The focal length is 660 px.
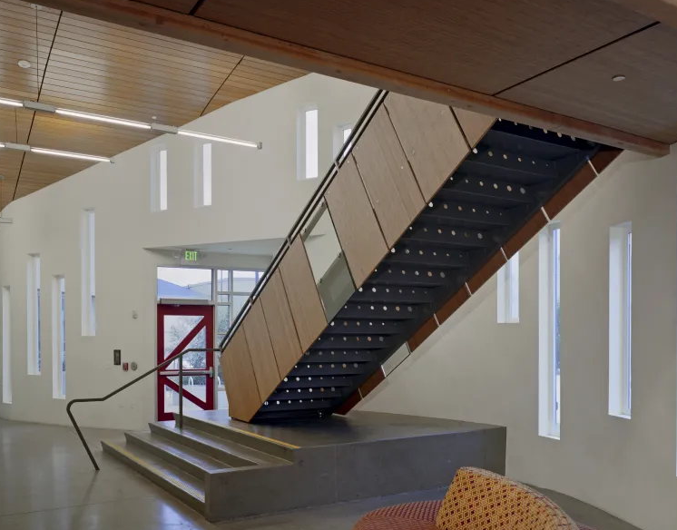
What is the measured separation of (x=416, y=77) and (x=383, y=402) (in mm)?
6458

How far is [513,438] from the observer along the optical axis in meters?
7.50

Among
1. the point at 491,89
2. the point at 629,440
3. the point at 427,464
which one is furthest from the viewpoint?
the point at 427,464

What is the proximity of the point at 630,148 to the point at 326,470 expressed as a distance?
4.08 m

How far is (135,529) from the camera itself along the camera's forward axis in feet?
19.5

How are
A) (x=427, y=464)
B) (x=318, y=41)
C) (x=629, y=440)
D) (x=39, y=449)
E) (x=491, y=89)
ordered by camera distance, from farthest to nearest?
1. (x=39, y=449)
2. (x=427, y=464)
3. (x=629, y=440)
4. (x=491, y=89)
5. (x=318, y=41)

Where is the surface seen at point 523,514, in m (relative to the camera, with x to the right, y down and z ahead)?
(0.97, 1.31, 3.46)

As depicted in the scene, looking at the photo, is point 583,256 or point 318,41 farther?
point 583,256

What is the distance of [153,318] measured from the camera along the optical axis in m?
12.4

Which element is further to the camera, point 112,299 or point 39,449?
point 112,299

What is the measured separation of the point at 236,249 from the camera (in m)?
12.4

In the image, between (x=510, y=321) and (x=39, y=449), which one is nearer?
(x=510, y=321)

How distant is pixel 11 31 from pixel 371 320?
5645 millimetres

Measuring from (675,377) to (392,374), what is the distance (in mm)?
4715

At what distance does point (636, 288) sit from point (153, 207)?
372 inches

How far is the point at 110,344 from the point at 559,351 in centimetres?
887

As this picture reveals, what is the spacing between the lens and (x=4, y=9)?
7598mm

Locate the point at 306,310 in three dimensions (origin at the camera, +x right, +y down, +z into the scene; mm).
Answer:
(-344, 490, 7000)

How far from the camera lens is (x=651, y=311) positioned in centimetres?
542

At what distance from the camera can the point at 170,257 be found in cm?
1279

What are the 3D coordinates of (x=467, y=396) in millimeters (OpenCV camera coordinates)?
(1621, 1646, 8246)

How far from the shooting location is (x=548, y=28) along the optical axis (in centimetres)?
326

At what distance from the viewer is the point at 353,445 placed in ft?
22.2
